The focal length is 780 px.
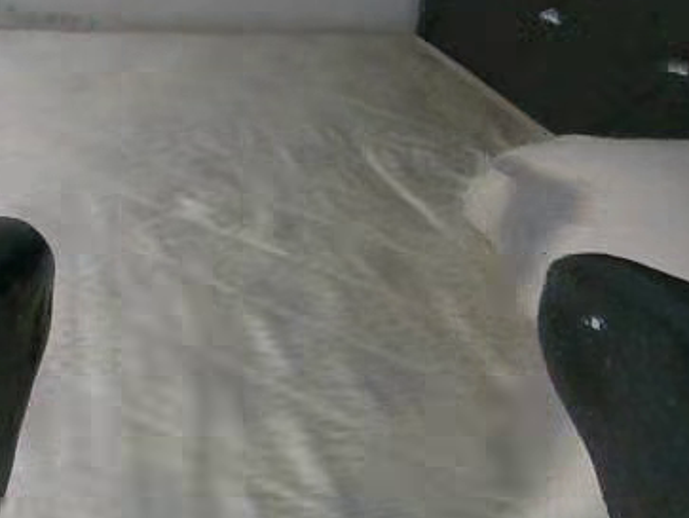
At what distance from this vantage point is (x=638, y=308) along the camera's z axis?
0.087 metres

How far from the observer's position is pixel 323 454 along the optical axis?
59.2 cm

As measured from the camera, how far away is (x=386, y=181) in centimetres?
98.3

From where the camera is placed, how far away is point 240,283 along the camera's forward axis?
0.755 m

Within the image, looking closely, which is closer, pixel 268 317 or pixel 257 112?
pixel 268 317

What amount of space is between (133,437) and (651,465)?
0.534 meters

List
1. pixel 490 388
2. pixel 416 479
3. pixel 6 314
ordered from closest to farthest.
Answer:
pixel 6 314 → pixel 416 479 → pixel 490 388

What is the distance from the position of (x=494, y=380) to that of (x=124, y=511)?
1.112 feet

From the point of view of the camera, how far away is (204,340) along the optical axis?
675 mm

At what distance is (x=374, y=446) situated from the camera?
607 millimetres

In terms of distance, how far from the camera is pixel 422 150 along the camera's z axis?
3.527ft

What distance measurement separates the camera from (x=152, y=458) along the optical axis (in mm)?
557

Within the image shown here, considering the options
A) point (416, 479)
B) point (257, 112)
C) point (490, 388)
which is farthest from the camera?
point (257, 112)

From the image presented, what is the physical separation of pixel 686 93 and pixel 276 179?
49.7 cm

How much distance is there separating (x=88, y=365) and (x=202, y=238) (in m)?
0.224

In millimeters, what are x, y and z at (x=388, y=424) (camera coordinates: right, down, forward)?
(33, 131, 631)

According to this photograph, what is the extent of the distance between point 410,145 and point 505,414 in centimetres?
50.7

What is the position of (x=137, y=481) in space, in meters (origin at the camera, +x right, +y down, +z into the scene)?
(-0.145, 0.156, 0.539)

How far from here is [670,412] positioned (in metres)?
0.080

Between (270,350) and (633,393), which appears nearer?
(633,393)

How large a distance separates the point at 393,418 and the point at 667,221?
0.274 m

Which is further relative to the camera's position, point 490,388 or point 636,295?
point 490,388

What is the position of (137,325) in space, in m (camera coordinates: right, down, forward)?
(-0.183, 0.059, 0.676)
